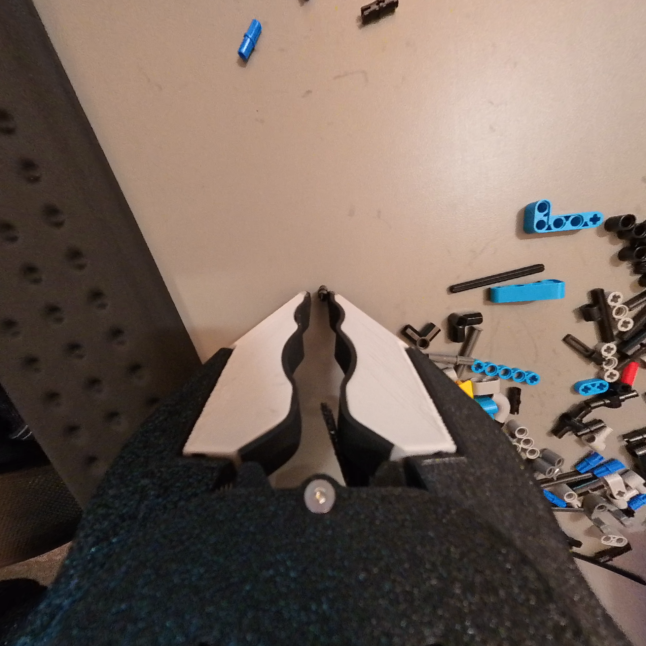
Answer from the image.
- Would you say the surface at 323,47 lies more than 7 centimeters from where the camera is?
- Yes
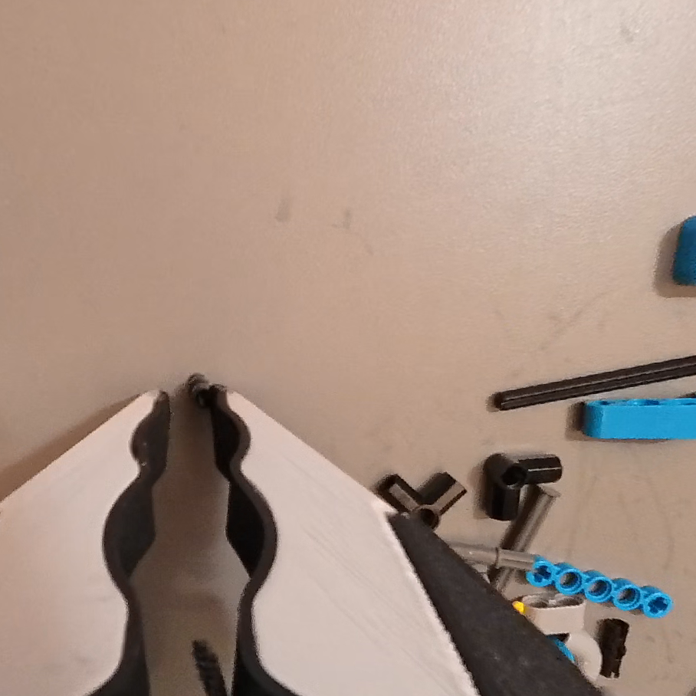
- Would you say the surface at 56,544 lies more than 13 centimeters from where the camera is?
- No
